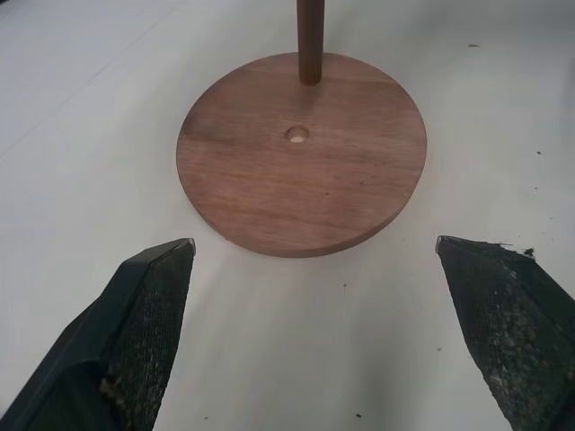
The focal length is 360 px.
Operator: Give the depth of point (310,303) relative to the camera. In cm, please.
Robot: around 16.8 cm
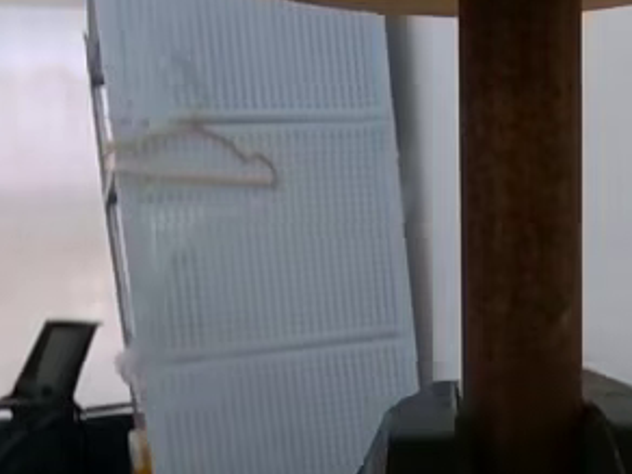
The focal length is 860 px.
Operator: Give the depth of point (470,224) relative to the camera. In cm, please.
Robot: around 8.3 cm
